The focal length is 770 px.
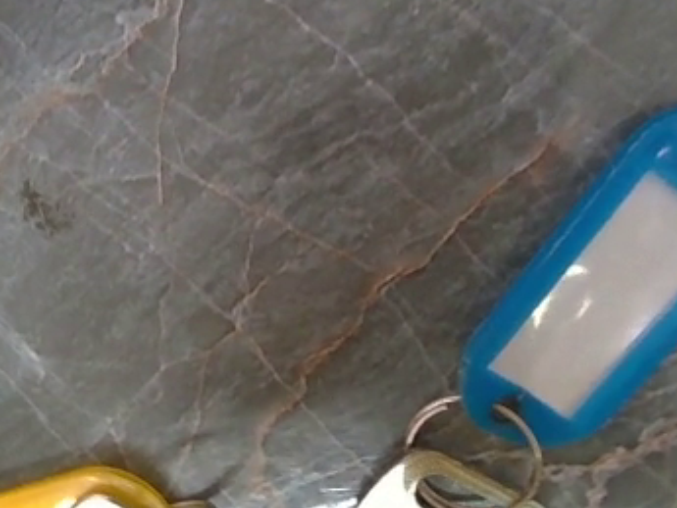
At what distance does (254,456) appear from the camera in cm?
11.1

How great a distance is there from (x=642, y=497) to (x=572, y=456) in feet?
0.035

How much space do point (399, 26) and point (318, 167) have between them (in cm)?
2.0

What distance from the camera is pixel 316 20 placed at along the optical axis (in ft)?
0.318

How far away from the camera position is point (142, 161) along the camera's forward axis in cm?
10.4

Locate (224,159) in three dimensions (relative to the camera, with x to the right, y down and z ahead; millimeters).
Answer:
(-15, -13, 102)

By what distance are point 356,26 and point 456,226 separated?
28 mm

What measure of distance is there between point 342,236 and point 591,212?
31mm

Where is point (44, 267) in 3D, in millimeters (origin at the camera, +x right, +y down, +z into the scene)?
(-43, 2, 109)

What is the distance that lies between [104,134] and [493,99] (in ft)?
0.169

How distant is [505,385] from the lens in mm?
98

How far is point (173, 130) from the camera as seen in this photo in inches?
4.02

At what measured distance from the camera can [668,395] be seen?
101 millimetres

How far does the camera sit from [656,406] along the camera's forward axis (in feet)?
0.333

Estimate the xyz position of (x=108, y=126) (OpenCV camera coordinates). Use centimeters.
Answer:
(-3.2, -1.7, 10.3)

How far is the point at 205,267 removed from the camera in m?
0.106

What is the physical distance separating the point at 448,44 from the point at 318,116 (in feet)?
0.060

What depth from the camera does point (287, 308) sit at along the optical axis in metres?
0.105
